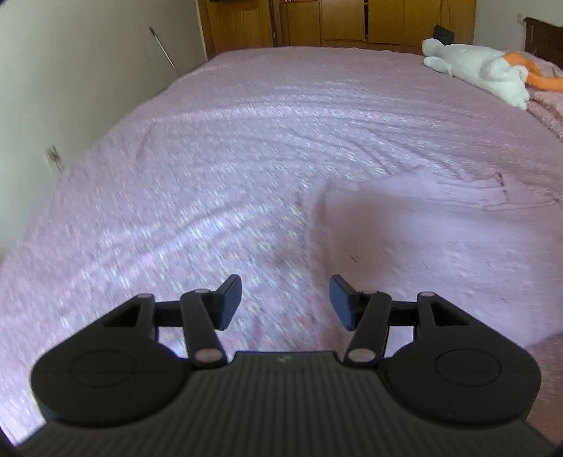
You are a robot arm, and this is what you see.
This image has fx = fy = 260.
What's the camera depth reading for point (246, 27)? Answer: 98.8 inches.
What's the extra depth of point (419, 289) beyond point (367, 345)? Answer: 5.9 inches.
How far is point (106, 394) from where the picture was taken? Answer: 1.5 inches.
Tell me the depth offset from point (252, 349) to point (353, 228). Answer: 3.1 inches.
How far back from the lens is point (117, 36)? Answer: 54.0 inches.
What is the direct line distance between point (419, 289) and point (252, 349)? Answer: 6.2 inches.
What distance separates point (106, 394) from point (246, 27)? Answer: 134.0 inches.
